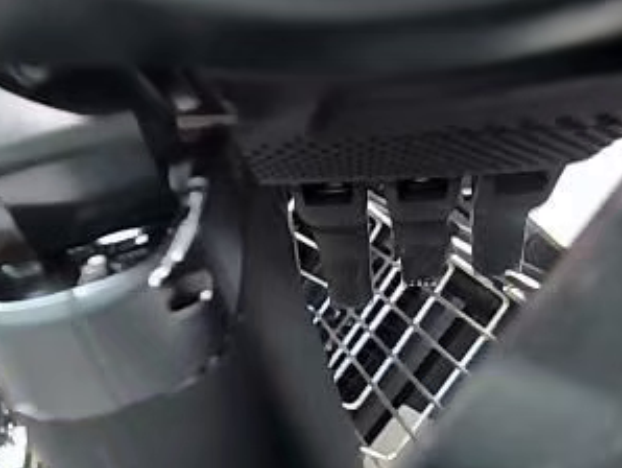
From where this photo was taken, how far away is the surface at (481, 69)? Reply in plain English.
6.1 centimeters.

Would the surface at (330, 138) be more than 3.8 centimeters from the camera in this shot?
yes

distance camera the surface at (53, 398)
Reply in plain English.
It's 6.0 centimeters away.

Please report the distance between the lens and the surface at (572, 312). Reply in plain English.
That's 5.9 centimeters.

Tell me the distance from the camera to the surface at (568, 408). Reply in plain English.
That's 6.3 centimeters.

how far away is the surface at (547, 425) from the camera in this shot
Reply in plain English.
The depth is 6.3 centimeters.

